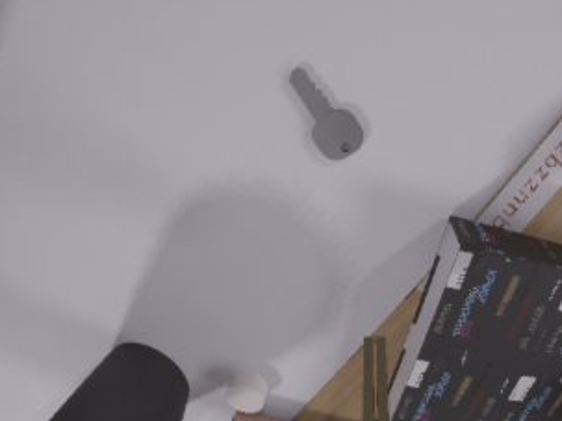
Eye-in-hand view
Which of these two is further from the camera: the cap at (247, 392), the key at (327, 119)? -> cap
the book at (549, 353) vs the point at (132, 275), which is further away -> point at (132, 275)
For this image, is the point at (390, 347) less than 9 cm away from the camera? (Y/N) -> N
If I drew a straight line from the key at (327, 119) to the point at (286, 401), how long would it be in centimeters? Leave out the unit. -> 16.3
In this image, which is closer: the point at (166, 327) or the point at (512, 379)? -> point at (512, 379)
